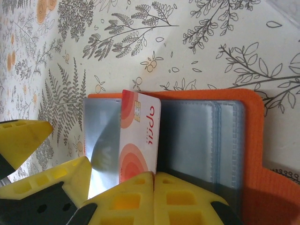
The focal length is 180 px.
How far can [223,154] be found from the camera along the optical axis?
0.072 metres

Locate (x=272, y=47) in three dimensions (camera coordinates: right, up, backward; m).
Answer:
(0.050, 0.027, -0.075)

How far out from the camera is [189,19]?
0.101 metres

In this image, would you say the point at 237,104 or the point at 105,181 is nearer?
the point at 237,104

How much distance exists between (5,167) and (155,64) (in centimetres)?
20.7

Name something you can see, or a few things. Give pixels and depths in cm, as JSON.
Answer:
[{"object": "orange card holder", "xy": [243, 141], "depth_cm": 6.9}, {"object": "red-and-white credit card", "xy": [141, 135], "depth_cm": 9.6}]

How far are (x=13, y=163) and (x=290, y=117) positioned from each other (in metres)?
0.260

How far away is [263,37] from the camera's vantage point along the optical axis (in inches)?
3.04

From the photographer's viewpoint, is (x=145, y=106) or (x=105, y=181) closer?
(x=145, y=106)

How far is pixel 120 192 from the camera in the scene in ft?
0.233

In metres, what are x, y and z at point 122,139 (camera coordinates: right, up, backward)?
(-0.018, -0.017, -0.115)

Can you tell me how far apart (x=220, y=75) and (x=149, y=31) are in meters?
0.058

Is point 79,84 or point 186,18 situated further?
point 79,84

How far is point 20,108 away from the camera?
344 mm

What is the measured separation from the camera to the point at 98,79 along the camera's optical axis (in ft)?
0.533

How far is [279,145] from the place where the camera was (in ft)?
0.244

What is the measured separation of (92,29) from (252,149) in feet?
0.537

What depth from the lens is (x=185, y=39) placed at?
0.336 feet
